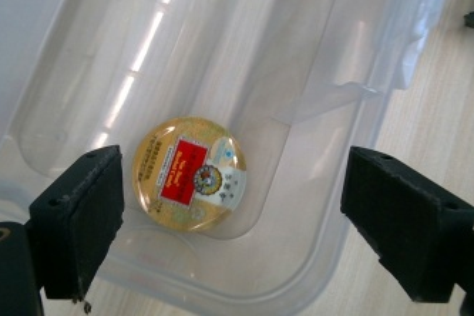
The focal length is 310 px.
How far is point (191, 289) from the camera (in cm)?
20.7
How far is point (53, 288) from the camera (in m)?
0.068
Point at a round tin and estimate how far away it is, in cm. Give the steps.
Pixel: (190, 174)
Edges: (133, 174), (245, 174)
Apparent span = 245 - 133 = 112 px
Physical span: about 6.8 cm
Depth = focal length * physical span / apparent span = 310 * 6.8 / 112 = 18.8 cm
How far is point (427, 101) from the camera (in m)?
0.224
